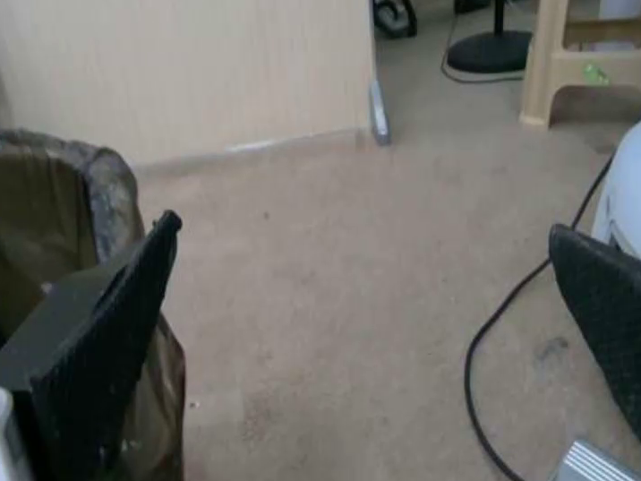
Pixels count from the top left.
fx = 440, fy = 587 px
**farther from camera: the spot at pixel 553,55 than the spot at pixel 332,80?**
nope

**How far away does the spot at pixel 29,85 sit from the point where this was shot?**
1.29 m

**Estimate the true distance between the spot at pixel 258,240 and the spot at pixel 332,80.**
0.52 m

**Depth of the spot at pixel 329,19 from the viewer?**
1.23 m

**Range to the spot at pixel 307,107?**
1.31 m

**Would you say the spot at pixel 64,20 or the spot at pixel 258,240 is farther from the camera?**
the spot at pixel 64,20

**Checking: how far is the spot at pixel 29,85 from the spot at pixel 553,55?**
1.46 m

